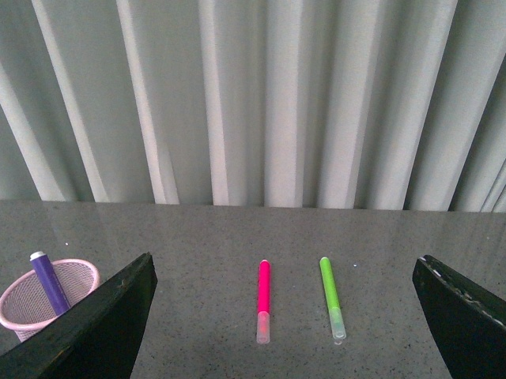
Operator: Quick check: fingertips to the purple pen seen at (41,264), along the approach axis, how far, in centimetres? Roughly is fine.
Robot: 18 centimetres
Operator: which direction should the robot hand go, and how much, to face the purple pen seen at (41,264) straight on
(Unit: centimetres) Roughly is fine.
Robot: 24 centimetres left, then 17 centimetres down
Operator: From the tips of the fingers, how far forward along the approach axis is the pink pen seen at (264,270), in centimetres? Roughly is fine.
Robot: 27 centimetres
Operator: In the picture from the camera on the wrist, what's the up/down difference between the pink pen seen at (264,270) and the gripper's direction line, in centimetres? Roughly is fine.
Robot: 26 centimetres down
